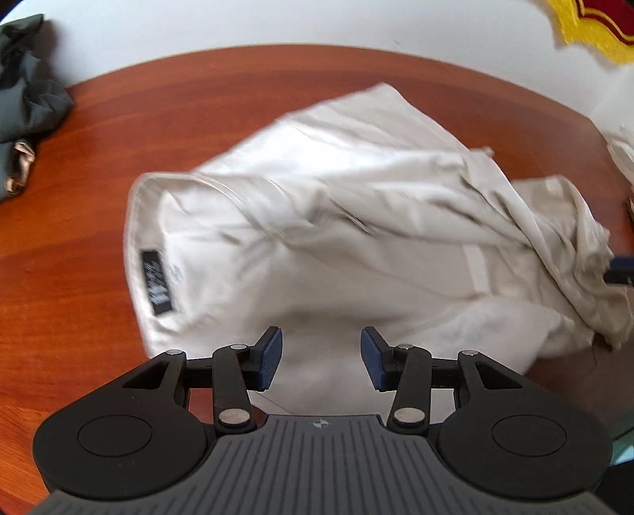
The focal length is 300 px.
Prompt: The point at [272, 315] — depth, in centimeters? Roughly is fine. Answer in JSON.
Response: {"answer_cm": 21}

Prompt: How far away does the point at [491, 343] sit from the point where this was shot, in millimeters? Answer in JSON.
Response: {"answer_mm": 210}

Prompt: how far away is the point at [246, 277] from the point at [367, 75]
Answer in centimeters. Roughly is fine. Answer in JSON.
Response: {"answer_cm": 38}

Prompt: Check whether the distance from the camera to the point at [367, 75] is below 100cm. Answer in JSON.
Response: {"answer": true}

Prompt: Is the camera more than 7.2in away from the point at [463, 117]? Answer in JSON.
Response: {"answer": true}

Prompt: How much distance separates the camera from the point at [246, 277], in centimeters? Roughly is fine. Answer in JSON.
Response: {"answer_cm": 22}

